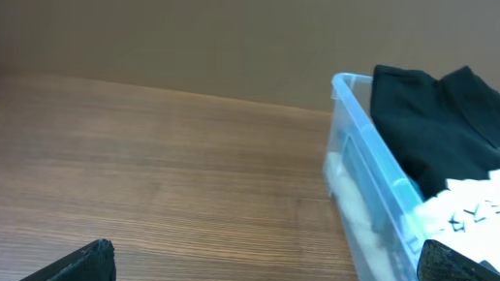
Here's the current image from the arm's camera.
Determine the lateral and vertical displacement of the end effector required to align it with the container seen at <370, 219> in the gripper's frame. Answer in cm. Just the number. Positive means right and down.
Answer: 9.6, 12.1
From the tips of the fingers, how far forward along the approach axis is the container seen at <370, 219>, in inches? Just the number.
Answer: 6.4
